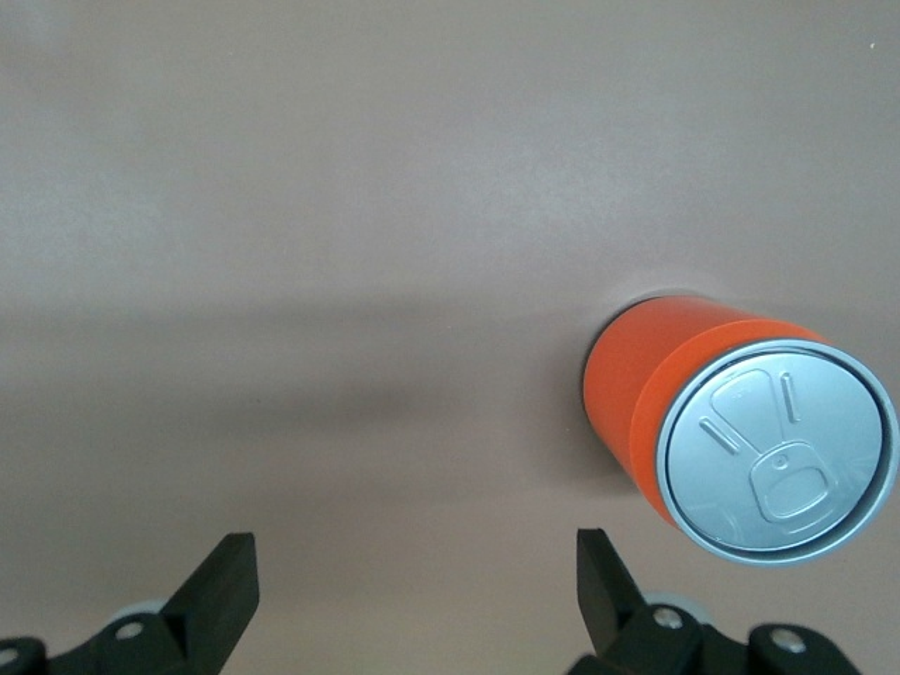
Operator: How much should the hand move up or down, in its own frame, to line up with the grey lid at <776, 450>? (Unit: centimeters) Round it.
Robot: 4 down
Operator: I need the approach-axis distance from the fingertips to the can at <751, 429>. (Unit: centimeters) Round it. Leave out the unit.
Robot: 20
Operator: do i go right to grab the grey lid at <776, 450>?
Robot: Yes.
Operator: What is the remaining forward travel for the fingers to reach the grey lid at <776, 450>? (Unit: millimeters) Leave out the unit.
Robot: 199
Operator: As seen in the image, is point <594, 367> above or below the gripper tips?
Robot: Above.
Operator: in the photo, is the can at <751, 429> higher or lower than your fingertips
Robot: Higher.
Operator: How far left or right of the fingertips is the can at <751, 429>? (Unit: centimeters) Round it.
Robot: 22 to the right
